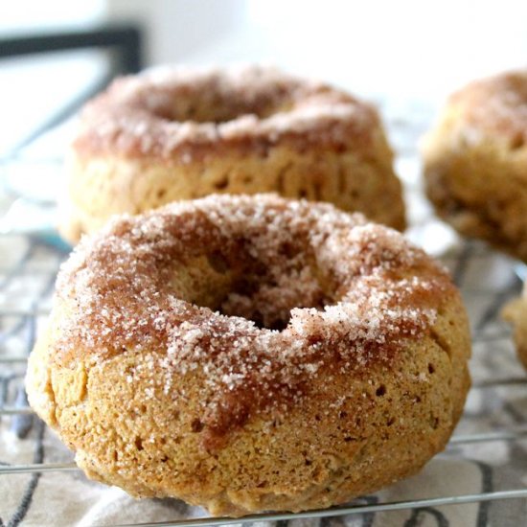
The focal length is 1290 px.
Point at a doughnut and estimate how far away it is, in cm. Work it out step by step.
Location: (252, 355)
Opposite edges: (34, 352), (467, 355)
Span in the image = sqrt((467 - 34)**2 + (355 - 352)**2) = 433 px
True span ~ 7.8 cm
Distance = focal length * true span / span in the image = 1290 * 7.8 / 433 = 23.2 cm
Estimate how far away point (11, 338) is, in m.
0.30
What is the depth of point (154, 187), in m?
0.30
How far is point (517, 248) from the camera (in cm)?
32.7
